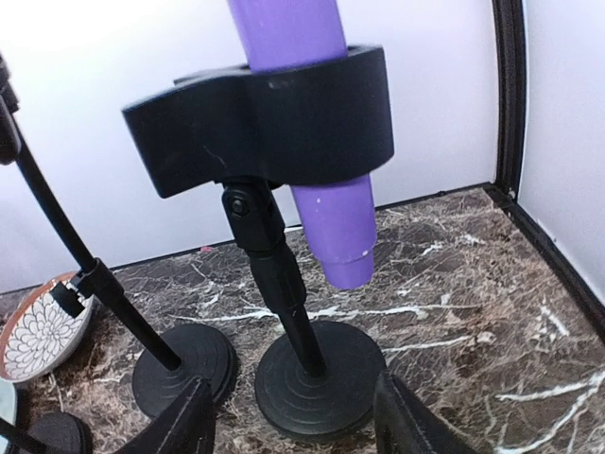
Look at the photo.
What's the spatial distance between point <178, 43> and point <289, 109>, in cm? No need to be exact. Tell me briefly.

~32 cm

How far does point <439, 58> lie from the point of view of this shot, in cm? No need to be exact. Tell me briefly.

Roughly 33 cm from the viewpoint.

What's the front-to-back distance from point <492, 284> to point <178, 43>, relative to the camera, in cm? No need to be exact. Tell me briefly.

Just about 4 cm.

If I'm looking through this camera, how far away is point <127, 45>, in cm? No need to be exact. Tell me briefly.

Approximately 31 cm.

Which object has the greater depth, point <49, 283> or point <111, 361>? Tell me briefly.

I think point <49, 283>.

